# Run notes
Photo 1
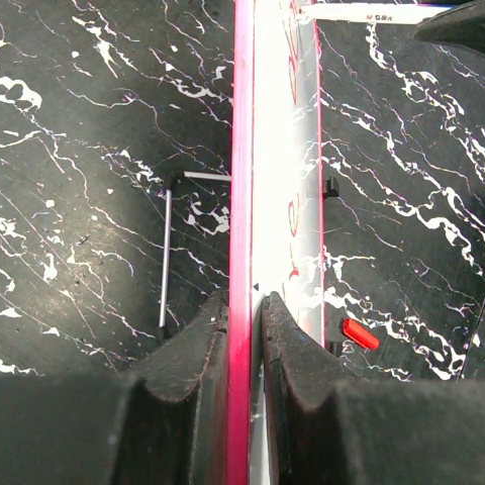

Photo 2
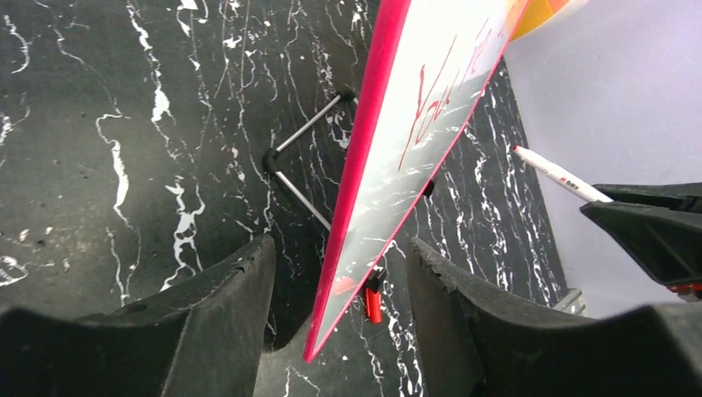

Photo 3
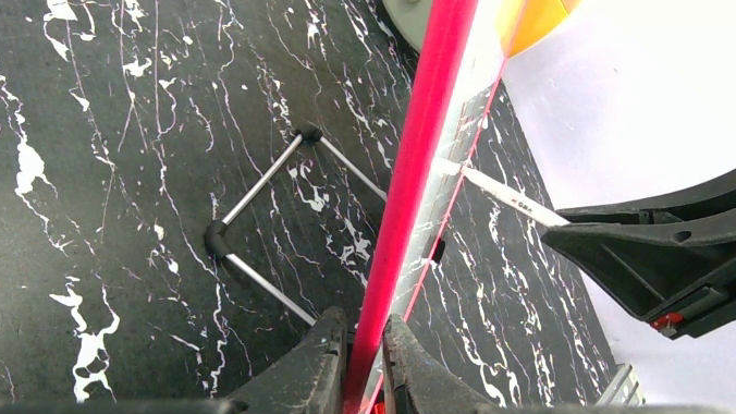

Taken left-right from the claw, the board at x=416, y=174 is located 0.01 metres right.
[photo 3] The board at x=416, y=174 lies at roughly 0.09 metres from the camera.
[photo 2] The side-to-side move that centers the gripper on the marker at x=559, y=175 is 0.15 metres right.
